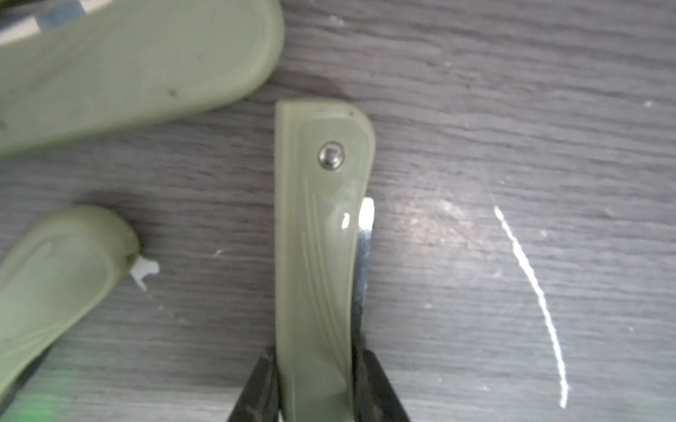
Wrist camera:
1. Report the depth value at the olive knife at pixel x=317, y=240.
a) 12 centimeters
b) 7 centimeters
b)
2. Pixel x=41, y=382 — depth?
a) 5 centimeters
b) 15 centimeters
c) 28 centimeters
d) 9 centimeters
d)
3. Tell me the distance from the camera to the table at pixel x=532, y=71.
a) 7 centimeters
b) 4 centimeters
a)
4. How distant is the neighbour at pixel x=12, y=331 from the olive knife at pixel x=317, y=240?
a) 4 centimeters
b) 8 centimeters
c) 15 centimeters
b)
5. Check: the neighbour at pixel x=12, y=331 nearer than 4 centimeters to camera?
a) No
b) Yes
a)
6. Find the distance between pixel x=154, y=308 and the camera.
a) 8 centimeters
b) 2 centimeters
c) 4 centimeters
a)
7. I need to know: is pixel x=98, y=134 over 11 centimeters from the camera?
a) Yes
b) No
b)
